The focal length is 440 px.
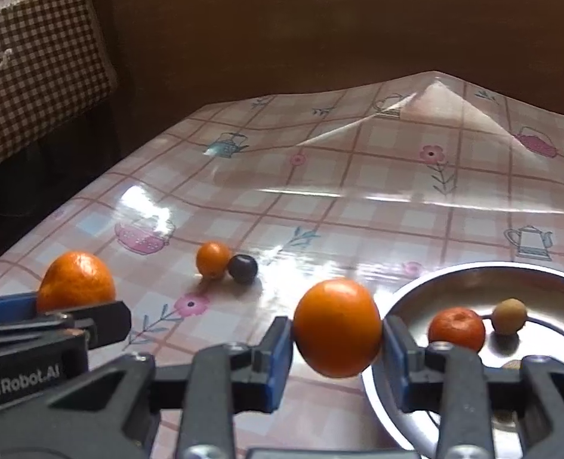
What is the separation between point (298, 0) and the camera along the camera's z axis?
3.052ft

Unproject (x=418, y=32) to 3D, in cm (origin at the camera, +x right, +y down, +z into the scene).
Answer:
(28.7, -43.2, 87.6)

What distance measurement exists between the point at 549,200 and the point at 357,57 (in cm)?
66.8

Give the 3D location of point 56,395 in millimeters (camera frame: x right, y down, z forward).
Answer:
(-43, 31, 72)

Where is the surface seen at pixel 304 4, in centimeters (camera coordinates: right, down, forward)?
(3.8, -51.2, 93.0)

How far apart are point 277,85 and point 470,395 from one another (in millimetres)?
1039

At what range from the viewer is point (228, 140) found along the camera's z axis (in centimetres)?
59.1

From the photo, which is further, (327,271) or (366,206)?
(366,206)

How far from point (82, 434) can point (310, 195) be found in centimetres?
41.4

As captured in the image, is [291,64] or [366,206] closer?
[366,206]

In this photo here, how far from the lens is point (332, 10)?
0.917m

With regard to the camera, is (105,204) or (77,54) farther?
(77,54)

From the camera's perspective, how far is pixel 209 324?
32.4cm

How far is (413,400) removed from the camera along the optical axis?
0.092m

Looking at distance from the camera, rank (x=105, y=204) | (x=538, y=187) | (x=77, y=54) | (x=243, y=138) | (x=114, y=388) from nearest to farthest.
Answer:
1. (x=114, y=388)
2. (x=538, y=187)
3. (x=105, y=204)
4. (x=243, y=138)
5. (x=77, y=54)

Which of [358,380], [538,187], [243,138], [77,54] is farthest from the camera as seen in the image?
[77,54]

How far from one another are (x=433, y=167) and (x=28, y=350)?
0.427m

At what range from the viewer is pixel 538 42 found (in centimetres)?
78.3

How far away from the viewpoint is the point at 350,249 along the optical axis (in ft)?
1.243

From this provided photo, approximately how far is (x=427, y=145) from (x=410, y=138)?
22 millimetres

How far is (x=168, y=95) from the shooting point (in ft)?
3.748

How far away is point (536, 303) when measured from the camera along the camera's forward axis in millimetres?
279

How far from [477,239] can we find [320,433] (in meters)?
0.230
